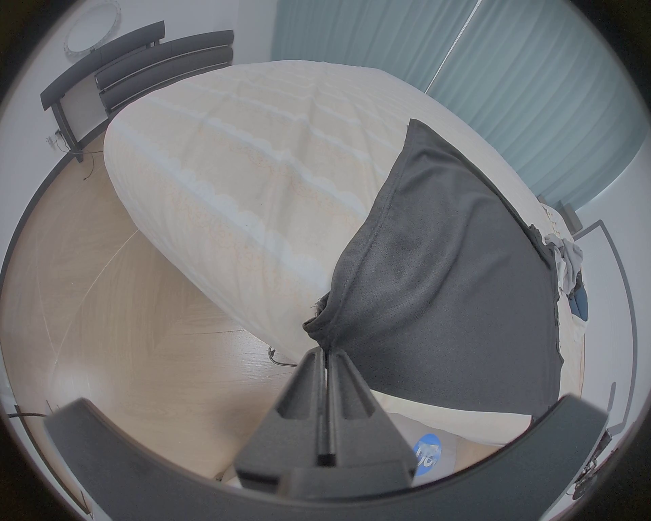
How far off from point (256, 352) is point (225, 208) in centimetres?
41.9

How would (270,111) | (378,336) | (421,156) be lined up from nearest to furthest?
(378,336)
(270,111)
(421,156)

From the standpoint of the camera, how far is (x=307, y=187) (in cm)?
14.5

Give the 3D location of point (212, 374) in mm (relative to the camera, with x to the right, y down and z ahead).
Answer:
(-289, 294, 352)

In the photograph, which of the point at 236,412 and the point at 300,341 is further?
the point at 236,412

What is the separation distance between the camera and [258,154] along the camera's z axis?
0.146 m

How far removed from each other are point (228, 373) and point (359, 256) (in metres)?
0.468

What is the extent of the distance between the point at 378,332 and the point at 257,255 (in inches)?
3.86

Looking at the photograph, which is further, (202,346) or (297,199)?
(202,346)

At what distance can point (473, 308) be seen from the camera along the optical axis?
14.0 centimetres

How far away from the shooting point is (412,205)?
0.523ft

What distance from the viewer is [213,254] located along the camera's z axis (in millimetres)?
115

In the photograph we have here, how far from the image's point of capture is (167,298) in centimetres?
39.0

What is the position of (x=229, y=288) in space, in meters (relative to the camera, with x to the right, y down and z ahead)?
(-0.068, 0.020, 0.115)

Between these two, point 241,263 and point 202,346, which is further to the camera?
point 202,346

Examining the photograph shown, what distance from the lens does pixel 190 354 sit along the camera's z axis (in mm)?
353

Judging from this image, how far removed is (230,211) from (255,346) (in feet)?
1.353

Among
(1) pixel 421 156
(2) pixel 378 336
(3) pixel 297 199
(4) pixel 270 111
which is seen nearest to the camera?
(2) pixel 378 336

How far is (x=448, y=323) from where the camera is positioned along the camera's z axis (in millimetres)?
126

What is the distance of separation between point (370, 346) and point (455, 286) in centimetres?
10.1

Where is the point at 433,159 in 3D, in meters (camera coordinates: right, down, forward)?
(0.162, -0.150, 0.213)

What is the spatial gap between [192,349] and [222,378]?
0.363ft

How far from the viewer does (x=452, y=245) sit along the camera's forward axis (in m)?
0.149
